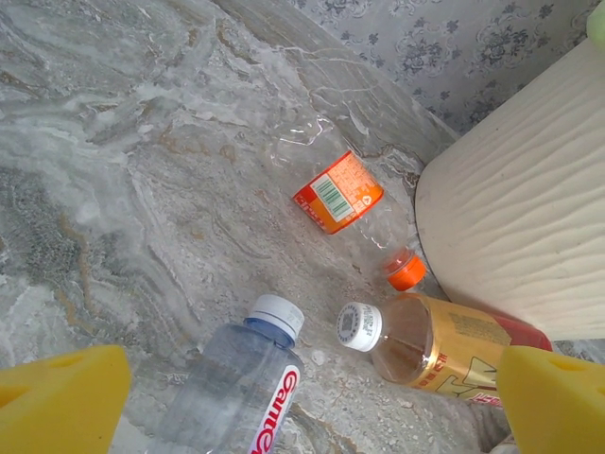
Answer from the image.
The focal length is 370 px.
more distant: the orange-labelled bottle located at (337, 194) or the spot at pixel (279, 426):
orange-labelled bottle located at (337, 194)
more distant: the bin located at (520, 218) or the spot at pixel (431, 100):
spot at pixel (431, 100)
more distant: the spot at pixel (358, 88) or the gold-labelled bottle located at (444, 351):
spot at pixel (358, 88)
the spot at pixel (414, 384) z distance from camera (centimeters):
24.3
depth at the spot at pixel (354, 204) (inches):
10.3
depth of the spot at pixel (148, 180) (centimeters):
24.9
